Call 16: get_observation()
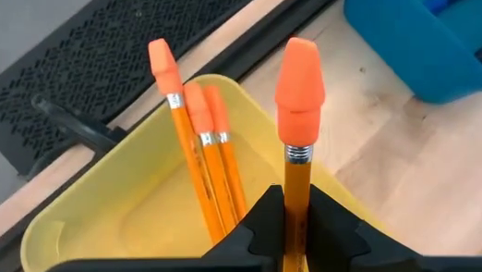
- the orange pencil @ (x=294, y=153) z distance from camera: 8 cm
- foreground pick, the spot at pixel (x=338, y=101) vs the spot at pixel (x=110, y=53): the spot at pixel (x=338, y=101)
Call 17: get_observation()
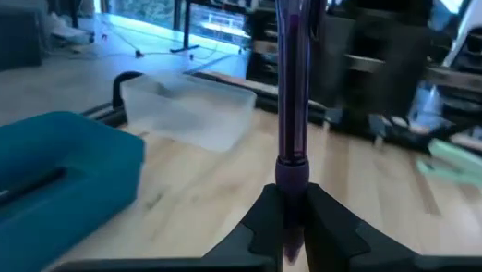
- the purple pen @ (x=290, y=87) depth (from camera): 9 cm
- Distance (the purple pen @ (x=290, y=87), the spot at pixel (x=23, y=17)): 327 cm
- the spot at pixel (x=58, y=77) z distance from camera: 272 cm
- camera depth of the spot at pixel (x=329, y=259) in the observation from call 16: 7 cm
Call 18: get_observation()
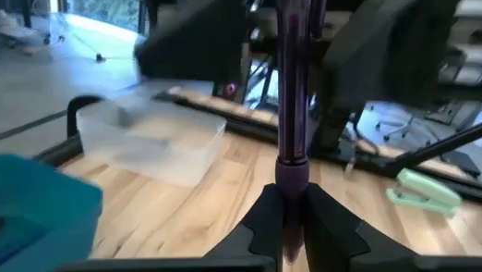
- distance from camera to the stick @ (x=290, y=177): 9 cm
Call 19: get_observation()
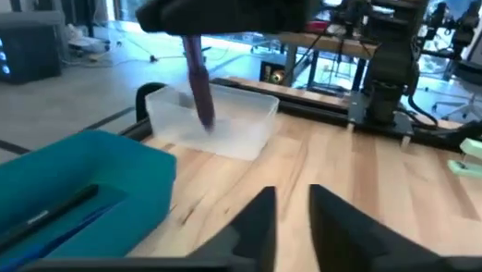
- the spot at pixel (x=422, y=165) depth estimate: 48 cm
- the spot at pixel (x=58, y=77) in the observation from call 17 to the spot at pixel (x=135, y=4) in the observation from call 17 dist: 228 cm
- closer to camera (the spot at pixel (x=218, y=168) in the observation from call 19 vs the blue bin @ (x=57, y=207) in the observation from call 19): the blue bin @ (x=57, y=207) in the observation from call 19
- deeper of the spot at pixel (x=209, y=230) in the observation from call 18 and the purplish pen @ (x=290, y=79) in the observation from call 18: the spot at pixel (x=209, y=230) in the observation from call 18
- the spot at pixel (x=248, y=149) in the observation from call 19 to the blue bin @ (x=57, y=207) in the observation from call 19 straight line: 24 cm
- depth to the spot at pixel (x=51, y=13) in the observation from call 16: 118 cm
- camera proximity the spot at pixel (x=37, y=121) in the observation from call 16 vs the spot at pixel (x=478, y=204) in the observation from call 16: the spot at pixel (x=478, y=204) in the observation from call 16
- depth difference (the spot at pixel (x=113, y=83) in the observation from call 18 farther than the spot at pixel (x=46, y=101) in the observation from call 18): 63 cm
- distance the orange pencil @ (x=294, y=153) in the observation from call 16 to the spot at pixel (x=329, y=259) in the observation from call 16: 3 cm
